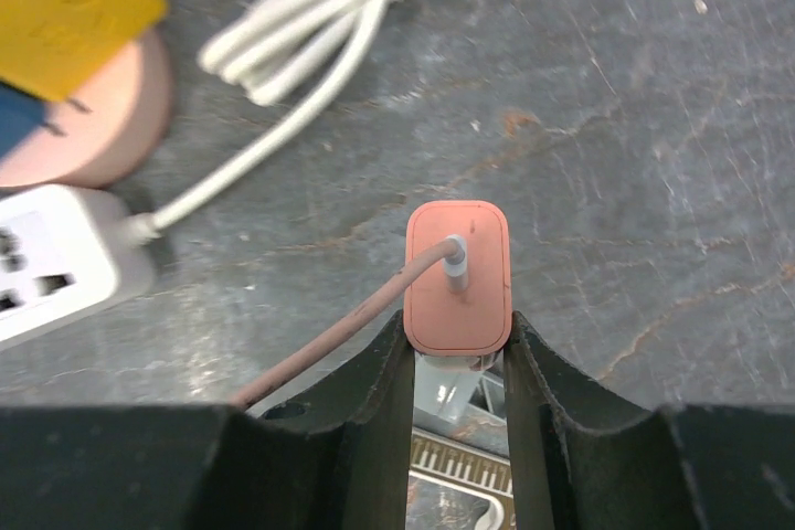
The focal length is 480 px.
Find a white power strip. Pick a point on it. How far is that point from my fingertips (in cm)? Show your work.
Where the fingertips would meet: pixel (460, 320), depth ≈ 15.0 cm
White power strip: pixel (76, 265), depth ≈ 18.2 cm
Forward = object depth − fingertip depth = 18.2 − 15.0 = 3.2 cm
Right of the fingertips ≈ -14.8 cm
Down from the fingertips ≈ -1.7 cm
Distance = √(forward² + right² + down²) = √(3.2² + (-14.8)² + (-1.7)²) = 15.2 cm
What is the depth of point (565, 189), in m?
0.25
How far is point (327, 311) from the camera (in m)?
0.23
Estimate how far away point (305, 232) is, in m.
0.23
